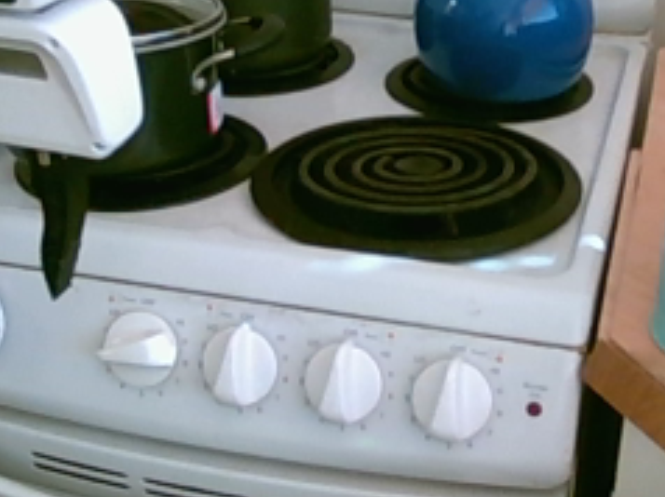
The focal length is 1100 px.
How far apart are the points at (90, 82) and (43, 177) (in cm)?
7.6
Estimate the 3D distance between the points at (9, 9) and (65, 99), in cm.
4.9
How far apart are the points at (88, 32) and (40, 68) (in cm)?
3.4
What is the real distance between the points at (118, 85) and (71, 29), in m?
0.039
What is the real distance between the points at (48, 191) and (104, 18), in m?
0.102
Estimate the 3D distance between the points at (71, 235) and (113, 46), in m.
0.122
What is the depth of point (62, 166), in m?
0.560
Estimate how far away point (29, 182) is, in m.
0.567
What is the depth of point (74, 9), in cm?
50.7
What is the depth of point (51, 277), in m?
0.595
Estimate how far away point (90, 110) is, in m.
0.521
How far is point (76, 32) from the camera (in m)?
0.502
